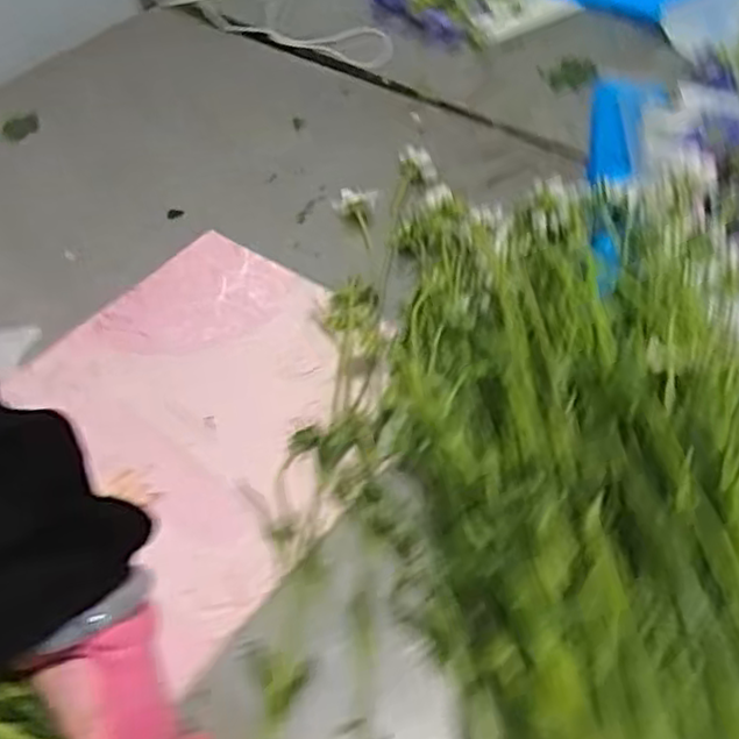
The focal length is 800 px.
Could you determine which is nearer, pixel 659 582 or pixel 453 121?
pixel 659 582

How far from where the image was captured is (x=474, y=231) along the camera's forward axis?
840mm

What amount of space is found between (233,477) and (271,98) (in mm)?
619

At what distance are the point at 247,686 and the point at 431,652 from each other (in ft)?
0.427

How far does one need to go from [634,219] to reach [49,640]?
2.108 ft

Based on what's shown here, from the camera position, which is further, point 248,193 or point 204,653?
point 248,193

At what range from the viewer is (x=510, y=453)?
2.104ft

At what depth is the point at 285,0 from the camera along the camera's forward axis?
1.308m

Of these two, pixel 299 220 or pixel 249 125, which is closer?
pixel 299 220

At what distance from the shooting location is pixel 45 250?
3.088 ft

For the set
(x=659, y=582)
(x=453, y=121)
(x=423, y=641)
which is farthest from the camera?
(x=453, y=121)

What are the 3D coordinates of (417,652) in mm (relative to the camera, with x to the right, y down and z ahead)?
(36, 197, 608)

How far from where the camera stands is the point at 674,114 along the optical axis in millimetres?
952

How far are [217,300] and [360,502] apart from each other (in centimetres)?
29.4

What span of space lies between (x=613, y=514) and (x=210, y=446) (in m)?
0.351

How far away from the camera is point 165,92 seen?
1.178 meters

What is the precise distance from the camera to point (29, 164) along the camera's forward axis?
42.21 inches

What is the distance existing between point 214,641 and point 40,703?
200 mm

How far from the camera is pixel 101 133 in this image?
3.684ft

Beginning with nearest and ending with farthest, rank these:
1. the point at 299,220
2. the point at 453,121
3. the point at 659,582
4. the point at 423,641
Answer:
the point at 659,582
the point at 423,641
the point at 299,220
the point at 453,121

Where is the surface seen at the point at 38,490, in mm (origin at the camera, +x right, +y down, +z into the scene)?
(-161, 56, 417)

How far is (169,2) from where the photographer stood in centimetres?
135.5

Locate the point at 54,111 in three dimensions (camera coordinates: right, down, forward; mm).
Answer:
(-459, -381, 1159)
